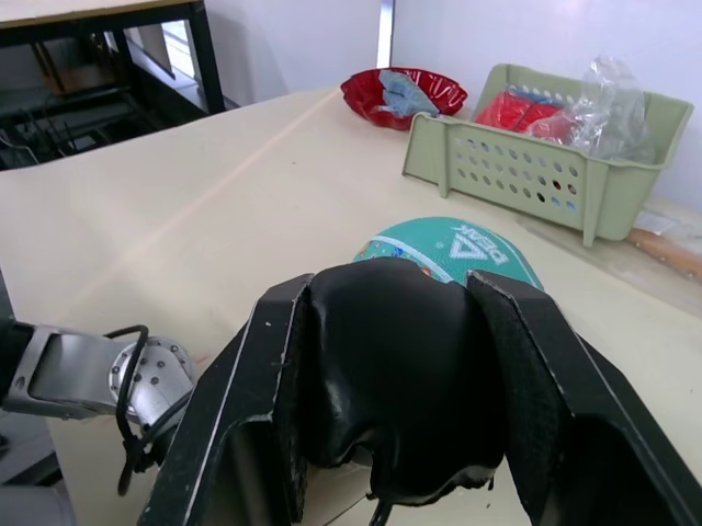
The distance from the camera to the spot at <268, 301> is 0.08m.
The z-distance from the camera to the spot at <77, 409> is 0.31m.
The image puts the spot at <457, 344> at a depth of 0.08m.
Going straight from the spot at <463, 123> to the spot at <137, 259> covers 0.44m.
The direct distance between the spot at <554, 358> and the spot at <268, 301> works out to 0.05m.
